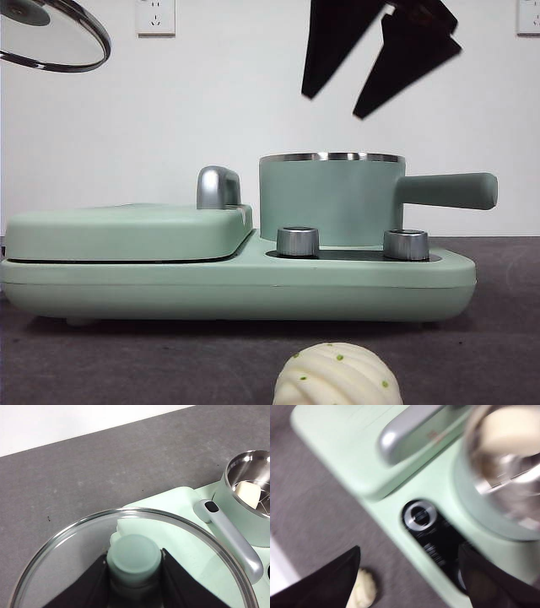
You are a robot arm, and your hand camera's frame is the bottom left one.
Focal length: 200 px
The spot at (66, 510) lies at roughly 0.483 meters from the camera.
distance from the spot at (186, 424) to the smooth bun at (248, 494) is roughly 0.415 meters
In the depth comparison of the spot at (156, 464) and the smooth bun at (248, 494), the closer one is the smooth bun at (248, 494).
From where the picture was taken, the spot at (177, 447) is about 0.608 meters away.
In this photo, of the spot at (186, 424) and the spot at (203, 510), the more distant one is the spot at (186, 424).
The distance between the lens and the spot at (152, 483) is 0.526 meters.
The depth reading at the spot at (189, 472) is 0.547 meters.
